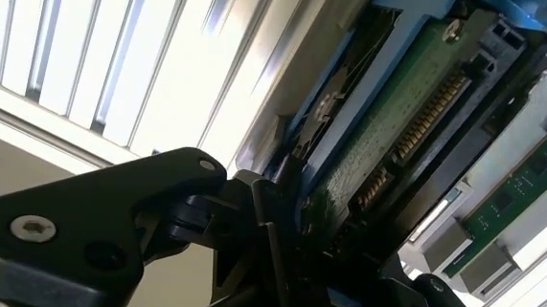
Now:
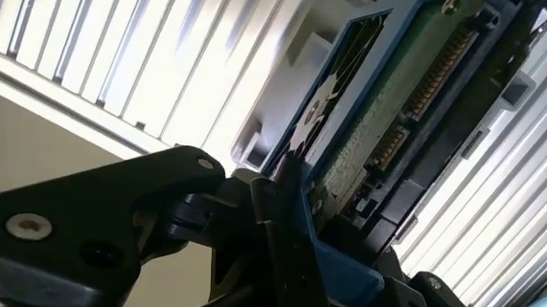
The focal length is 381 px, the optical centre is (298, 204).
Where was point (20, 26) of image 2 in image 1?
out of view
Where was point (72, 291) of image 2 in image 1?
on the gripper
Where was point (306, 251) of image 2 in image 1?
on the gripper
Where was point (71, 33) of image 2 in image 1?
out of view
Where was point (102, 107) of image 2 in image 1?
[35, 101]
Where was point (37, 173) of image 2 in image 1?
out of view
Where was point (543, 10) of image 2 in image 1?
moved
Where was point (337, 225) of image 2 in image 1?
moved
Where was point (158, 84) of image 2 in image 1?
[113, 65]
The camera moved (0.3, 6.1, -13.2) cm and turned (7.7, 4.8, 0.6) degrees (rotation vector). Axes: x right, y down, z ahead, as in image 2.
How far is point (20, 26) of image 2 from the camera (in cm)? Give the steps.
Same point in image 1: out of view, so can't triangulate
Depth ≈ 32.8 cm
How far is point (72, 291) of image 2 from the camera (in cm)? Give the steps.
Same point in image 1: it moves with the camera, so can't triangulate
Depth ≈ 6.2 cm
